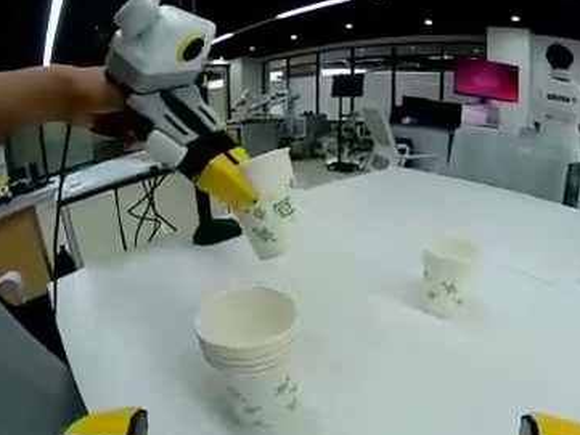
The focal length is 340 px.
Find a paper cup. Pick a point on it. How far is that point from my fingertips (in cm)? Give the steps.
Where the fingertips would meet: pixel (359, 389), depth: about 12.8 cm
Paper cup: pixel (267, 222), depth: about 27.5 cm
Forward = object depth - fingertip depth = 27.5 - 12.8 = 14.7 cm
Right of the fingertips: about -6.4 cm
Down from the fingertips: about -8.0 cm
Straight-line distance = sqrt(forward^2 + right^2 + down^2) = sqrt(14.7^2 + (-6.4)^2 + (-8.0)^2) = 17.9 cm
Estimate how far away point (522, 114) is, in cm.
403.9
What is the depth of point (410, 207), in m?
0.81
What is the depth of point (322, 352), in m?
0.35
